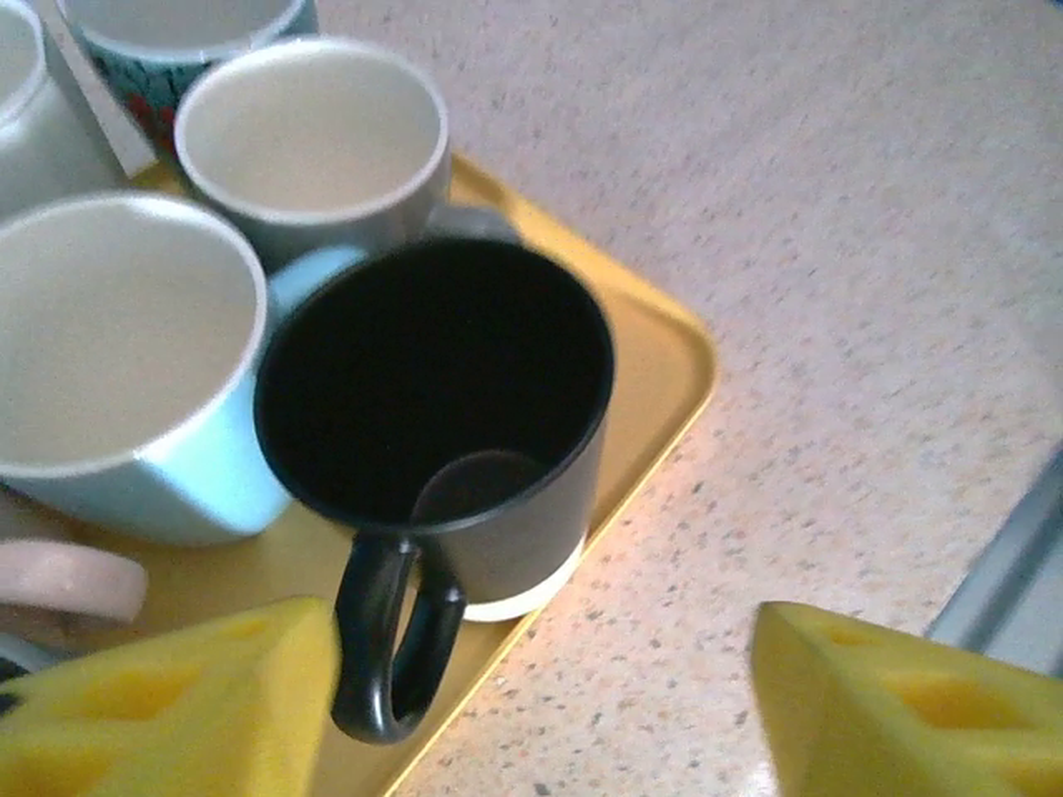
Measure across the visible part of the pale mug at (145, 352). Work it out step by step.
Real size ~ 9.5 cm
Edge pixels: (145, 193), (145, 537)
Apparent size = 537 - 193 = 344 px
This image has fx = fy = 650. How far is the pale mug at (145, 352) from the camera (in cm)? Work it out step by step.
Depth = focal length * real size / apparent size = 650 * 9.5 / 344 = 18.0 cm
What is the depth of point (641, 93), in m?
0.374
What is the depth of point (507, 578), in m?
0.174
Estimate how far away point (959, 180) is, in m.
0.362
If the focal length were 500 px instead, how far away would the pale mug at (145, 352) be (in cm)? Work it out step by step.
Depth = focal length * real size / apparent size = 500 * 9.5 / 344 = 13.8 cm
